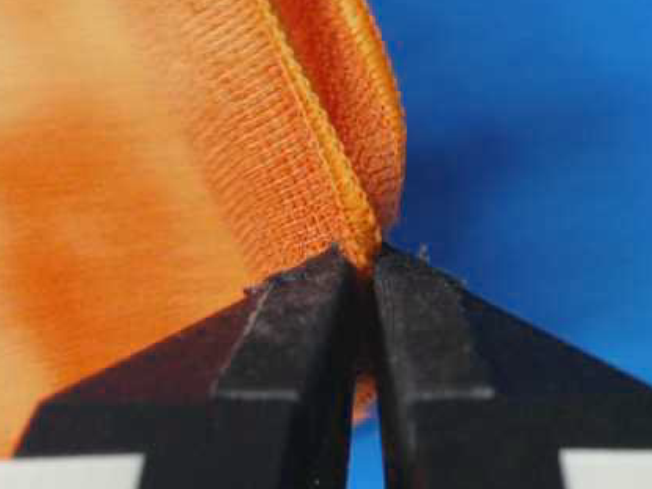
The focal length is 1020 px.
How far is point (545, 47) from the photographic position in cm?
24.5

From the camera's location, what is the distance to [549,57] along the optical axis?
244 millimetres

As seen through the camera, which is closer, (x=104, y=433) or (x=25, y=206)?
(x=104, y=433)

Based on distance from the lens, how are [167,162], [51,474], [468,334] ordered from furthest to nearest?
[167,162]
[468,334]
[51,474]

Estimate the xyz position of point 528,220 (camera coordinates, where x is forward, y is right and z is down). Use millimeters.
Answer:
(238, 47, -6)

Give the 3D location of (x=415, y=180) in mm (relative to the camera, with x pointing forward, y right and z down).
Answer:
(241, 21, -15)

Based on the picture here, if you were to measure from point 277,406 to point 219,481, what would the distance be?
0.034 feet

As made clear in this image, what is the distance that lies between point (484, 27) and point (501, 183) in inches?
1.55

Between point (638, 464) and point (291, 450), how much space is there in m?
0.029

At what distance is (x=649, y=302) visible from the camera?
23.1 centimetres

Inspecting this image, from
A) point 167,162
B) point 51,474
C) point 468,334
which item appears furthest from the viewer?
point 167,162

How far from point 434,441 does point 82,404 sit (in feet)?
0.097

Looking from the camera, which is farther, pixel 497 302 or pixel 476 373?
pixel 497 302

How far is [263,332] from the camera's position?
0.357ft

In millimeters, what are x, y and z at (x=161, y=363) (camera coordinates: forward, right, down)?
(98, -16, 11)

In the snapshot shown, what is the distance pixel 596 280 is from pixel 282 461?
16.5 centimetres

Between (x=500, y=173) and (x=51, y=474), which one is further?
(x=500, y=173)

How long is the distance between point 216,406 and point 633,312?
165 millimetres

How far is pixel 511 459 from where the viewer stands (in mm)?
77

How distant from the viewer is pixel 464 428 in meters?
0.081

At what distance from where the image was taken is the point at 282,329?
4.35 inches

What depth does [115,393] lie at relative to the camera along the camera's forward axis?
8.9cm

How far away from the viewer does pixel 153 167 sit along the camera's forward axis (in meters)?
0.224
